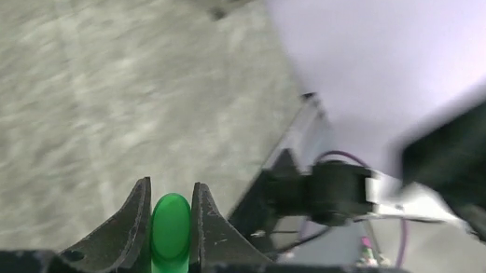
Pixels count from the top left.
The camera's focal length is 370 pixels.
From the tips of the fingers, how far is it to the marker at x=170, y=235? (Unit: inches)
1.5
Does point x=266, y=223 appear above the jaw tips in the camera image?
no
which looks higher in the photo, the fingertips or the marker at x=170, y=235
the fingertips
